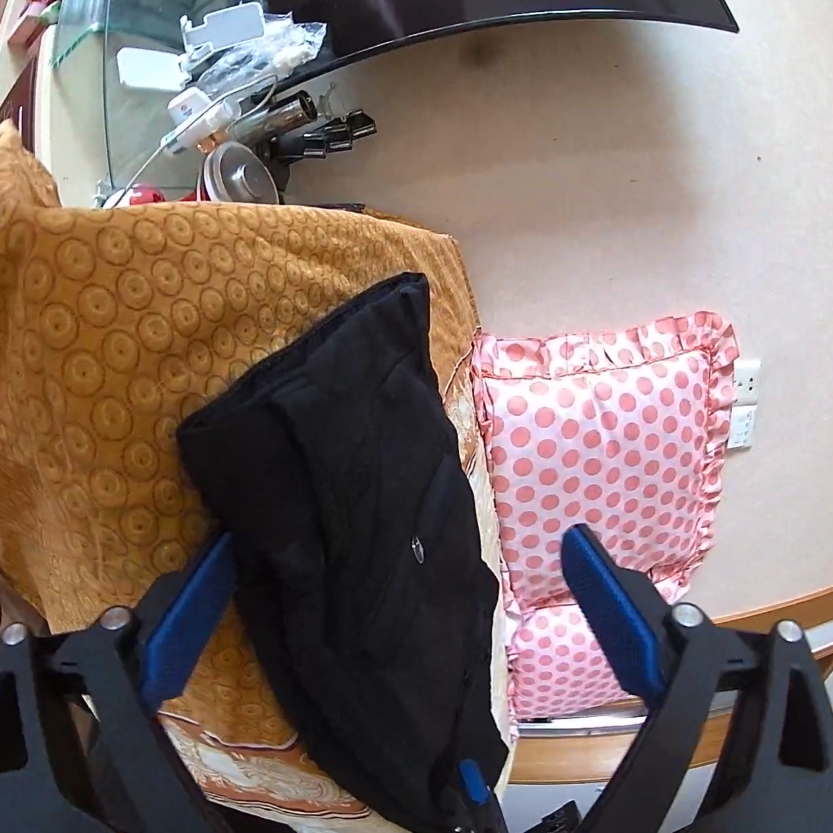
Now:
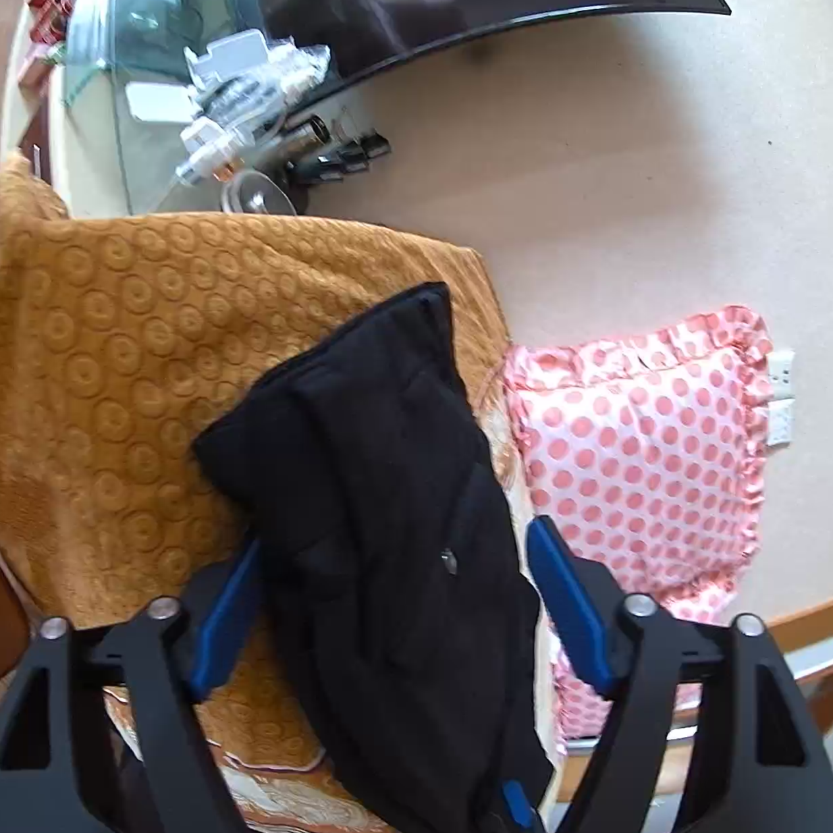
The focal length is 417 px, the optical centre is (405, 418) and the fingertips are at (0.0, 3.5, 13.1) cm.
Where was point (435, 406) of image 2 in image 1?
[410, 400]
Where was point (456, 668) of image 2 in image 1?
[421, 654]
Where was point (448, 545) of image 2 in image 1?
[417, 535]
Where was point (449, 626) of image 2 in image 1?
[416, 613]
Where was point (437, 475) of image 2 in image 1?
[407, 467]
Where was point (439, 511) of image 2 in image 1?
[408, 502]
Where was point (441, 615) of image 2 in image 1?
[409, 603]
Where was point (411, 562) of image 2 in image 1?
[379, 553]
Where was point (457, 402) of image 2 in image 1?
[429, 394]
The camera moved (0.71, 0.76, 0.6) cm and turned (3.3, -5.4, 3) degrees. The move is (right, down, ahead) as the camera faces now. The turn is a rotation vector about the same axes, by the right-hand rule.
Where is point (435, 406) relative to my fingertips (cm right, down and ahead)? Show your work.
In image 1: (410, 400)
Lens distortion: small
Without the rotation = (410, 400) rotated by (-3.3, 5.4, -3) degrees = (449, 423)
Shift in y = 423 - 406 = 17 px
Pixels from centre = 423 - 418 = 5 px
Depth = (focal length · move down - pixels from centre · move ahead) / shift = (417 · 0.76 - 5 · 0.6) / 17 = (316.92 - 3) / 17 = 313.92 / 17 = 18.5 cm
Right of the camera = (x - centre x) · depth / focal length = (435 - 405) · 18.5 / 417 = 1.3 cm
Down from the camera = (y - centre y) · depth / focal length = (406 - 418) · 18.5 / 417 = -0.5 cm
Offset = (right, down, depth) - fingertips = (1.3, -0.5, 18.5) - (0.0, 3.5, 13.1) = (1.3, -4.0, 5.4) cm
Between the fingers? no
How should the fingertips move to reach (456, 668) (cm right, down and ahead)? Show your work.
In image 1: (421, 654)
Lens distortion: too large to triangulate
Depth ≈ 16.9 cm
Right of the camera ≈ 2.4 cm
Down from the camera ≈ 11.8 cm
Offset = (right, down, depth) - fingertips = (2.4, 11.8, 16.9) - (0.0, 3.5, 13.1) = (2.4, 8.3, 3.8) cm
Between the fingers? no
